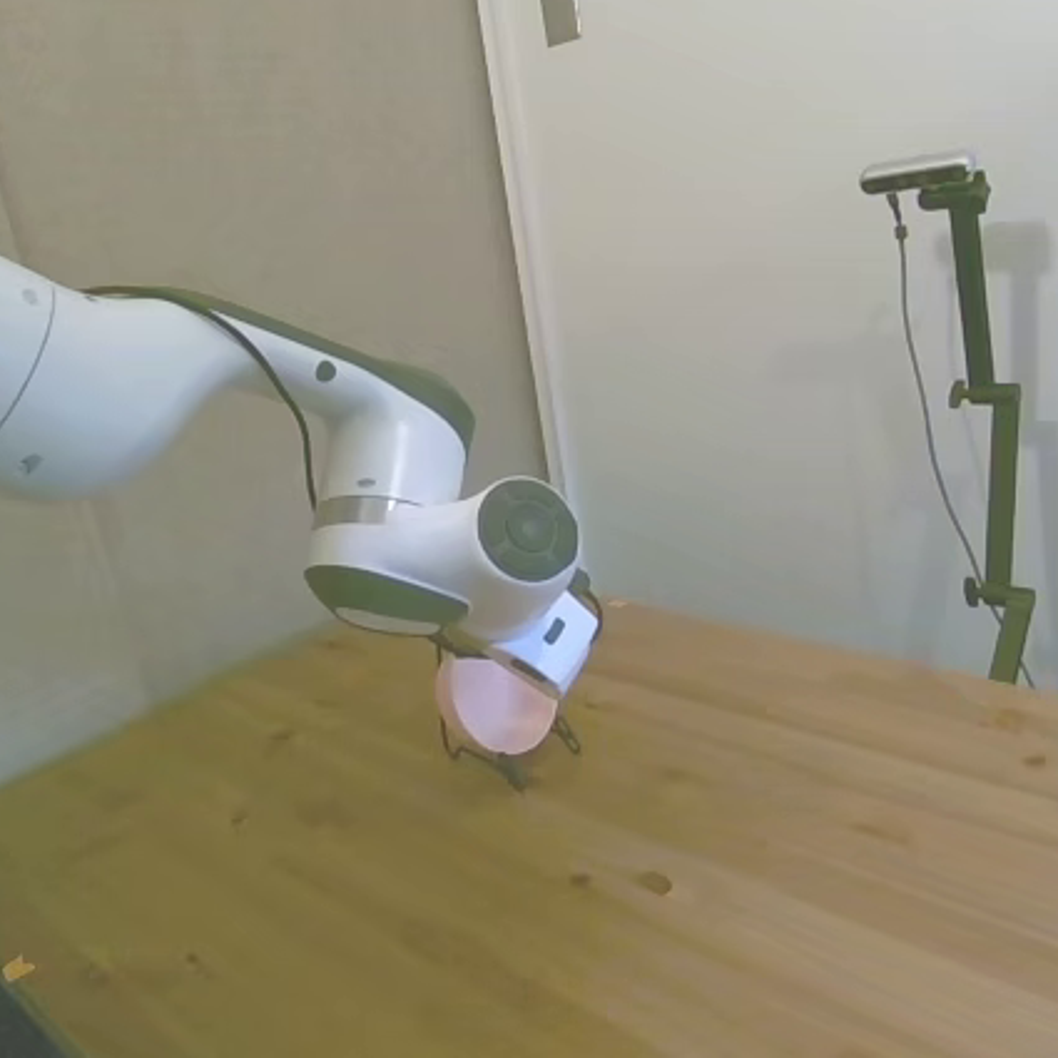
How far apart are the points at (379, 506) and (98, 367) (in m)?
0.20
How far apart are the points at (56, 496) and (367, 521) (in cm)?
18.4
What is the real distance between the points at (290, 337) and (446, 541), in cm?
15.8
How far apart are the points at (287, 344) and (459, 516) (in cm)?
14.9
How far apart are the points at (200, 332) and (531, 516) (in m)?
0.22
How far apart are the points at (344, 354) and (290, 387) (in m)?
0.04
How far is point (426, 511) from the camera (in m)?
0.62
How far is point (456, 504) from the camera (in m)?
0.62
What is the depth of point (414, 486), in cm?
64.4
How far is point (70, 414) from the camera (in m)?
0.46
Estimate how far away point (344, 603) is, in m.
0.62
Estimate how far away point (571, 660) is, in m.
0.75
